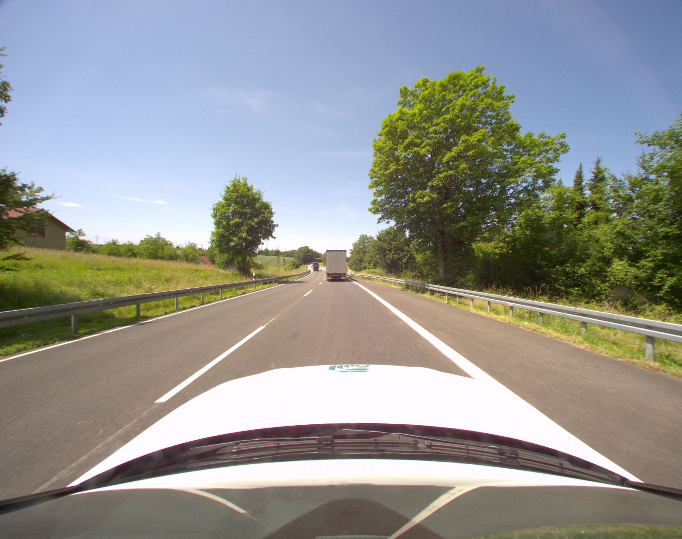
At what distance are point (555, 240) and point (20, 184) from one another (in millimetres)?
26730

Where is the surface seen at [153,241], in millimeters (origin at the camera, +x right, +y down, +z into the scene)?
(-39017, -5374, 51779)

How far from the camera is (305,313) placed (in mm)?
8400

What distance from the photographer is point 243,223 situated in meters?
27.3

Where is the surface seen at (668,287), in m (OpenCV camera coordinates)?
(13.78, 0.82, 10.87)

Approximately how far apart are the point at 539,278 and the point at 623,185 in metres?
7.77

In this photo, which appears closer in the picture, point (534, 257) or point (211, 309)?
point (211, 309)

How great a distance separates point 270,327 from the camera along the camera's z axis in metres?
6.55

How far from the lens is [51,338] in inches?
223

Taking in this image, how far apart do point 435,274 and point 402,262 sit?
17.8 metres

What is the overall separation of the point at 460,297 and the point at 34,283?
63.9ft

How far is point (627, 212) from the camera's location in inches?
467

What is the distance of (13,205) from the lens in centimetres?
852

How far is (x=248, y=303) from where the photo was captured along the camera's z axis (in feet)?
36.1

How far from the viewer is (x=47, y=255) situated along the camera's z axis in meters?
17.6

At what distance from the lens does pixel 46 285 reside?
1001 cm

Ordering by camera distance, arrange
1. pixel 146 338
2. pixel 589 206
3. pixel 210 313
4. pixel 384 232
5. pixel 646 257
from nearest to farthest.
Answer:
pixel 146 338, pixel 210 313, pixel 646 257, pixel 589 206, pixel 384 232

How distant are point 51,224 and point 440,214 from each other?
18.7m

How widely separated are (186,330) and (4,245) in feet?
26.0

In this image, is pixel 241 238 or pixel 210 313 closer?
pixel 210 313

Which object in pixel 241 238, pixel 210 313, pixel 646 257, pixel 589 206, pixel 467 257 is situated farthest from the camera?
pixel 241 238

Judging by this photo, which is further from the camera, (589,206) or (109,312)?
(589,206)

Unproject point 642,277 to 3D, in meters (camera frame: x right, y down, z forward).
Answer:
(12.80, 0.42, 10.99)
